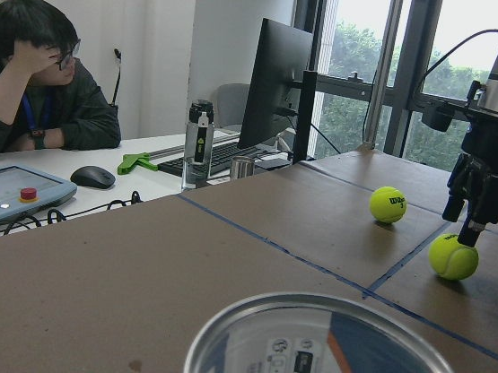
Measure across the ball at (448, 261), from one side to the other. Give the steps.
True span ≈ 5.6 cm
Edges: (439, 275), (462, 244)
Span in the image = √((462 − 439)² + (275 − 244)²) = 39 px
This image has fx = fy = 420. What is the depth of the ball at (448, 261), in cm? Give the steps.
Distance from the camera = focal length × true span ÷ span in the image = 420 × 5.6 ÷ 39 = 60.3 cm
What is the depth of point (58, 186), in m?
0.923
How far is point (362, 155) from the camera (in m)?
1.289
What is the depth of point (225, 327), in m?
0.443
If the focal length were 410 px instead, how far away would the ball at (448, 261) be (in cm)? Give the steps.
Distance from the camera = focal length × true span ÷ span in the image = 410 × 5.6 ÷ 39 = 58.9 cm
